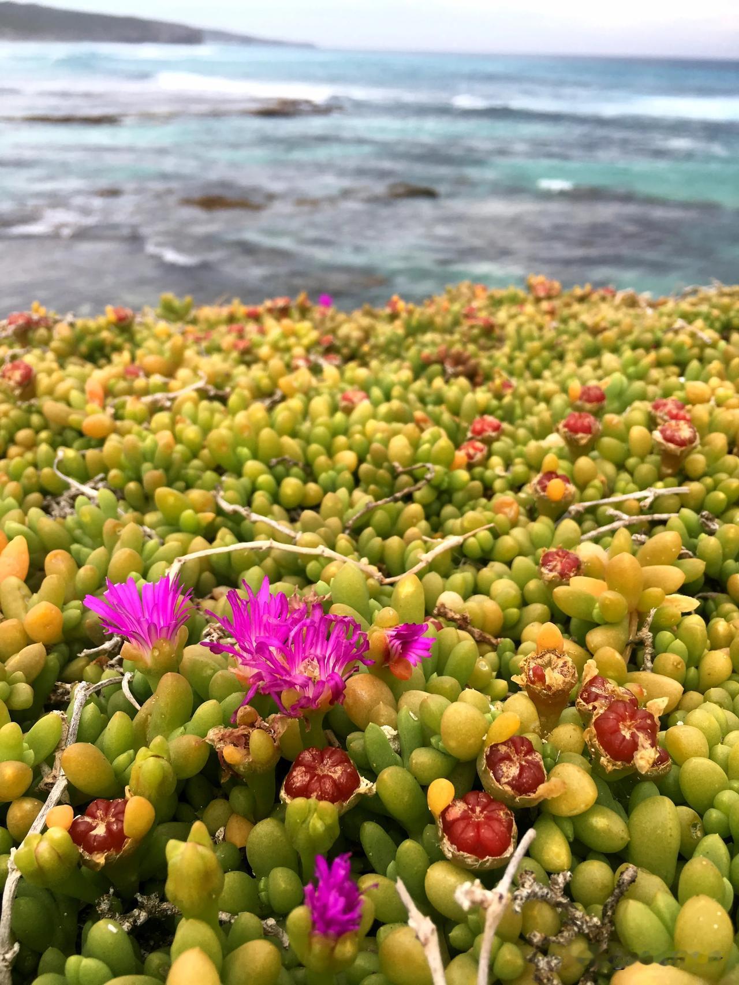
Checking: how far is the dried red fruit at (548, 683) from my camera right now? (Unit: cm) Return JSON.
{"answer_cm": 18.1}
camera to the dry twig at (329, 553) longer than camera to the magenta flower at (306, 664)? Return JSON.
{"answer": true}
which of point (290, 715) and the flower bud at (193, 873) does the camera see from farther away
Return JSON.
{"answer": "point (290, 715)"}
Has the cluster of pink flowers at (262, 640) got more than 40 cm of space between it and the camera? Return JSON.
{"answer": false}
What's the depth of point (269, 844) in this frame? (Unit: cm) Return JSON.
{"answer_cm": 16.6}
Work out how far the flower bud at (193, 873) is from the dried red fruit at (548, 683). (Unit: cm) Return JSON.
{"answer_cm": 7.5}
